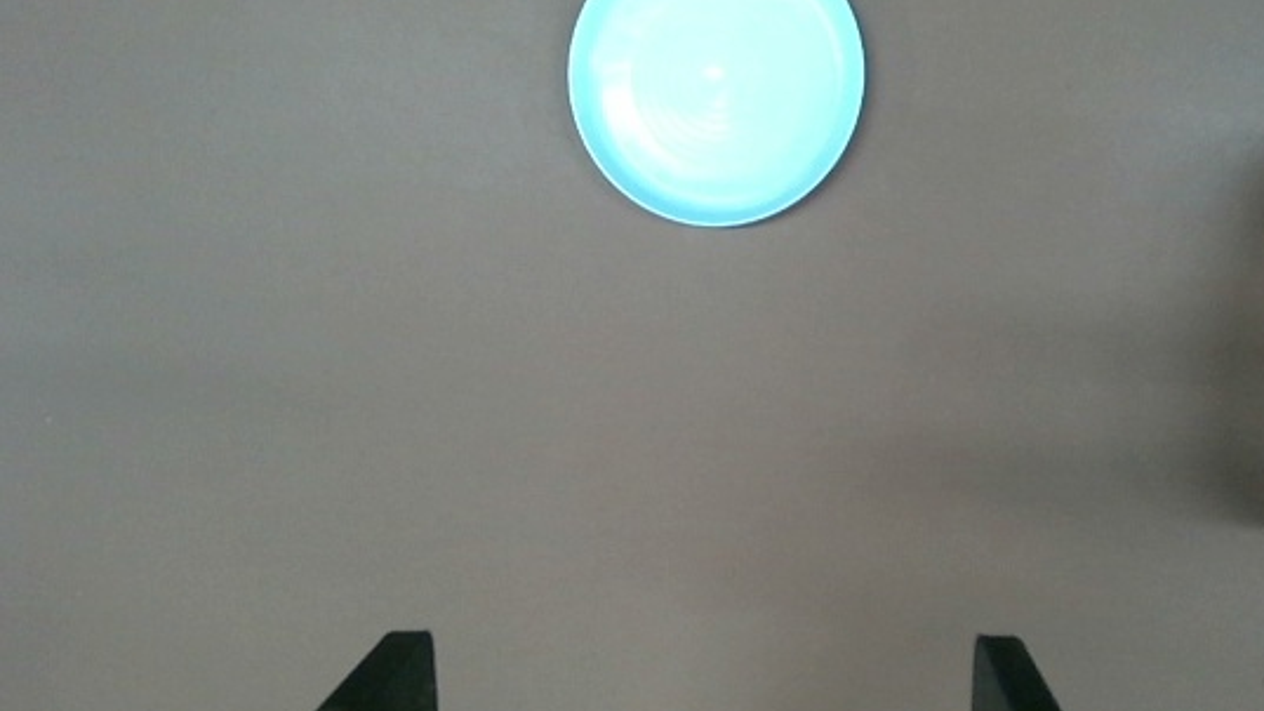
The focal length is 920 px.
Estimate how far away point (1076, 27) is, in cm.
56.4
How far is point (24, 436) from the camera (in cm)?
65.3
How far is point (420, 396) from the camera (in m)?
0.629
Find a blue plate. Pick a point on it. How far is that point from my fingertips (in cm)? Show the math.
Where the fingertips would meet: at (703, 687), depth ≈ 16.4 cm
Blue plate: at (714, 48), depth ≈ 57.3 cm
Ahead = object depth − fingertip depth = 57.3 − 16.4 = 40.9 cm
Right of the fingertips ≈ -1.9 cm
Down from the fingertips ≈ -24.7 cm
Distance = √(ahead² + right² + down²) = √(40.9² + (-1.9)² + (-24.7)²) = 47.8 cm
